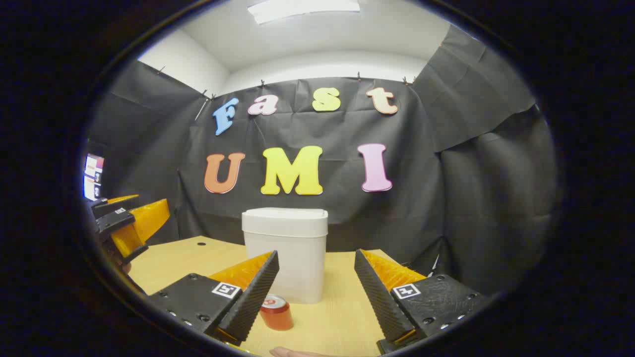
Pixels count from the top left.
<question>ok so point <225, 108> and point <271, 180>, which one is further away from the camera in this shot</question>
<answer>point <225, 108></answer>
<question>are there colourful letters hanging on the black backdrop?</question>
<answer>yes, there are</answer>
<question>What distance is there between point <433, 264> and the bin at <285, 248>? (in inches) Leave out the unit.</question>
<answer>37.6</answer>
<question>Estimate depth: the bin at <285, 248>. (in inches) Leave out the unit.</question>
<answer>12.5</answer>
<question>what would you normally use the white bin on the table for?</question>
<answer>it's normally used for throwing away rubbish.</answer>
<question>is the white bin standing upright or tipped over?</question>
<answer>standing upright</answer>
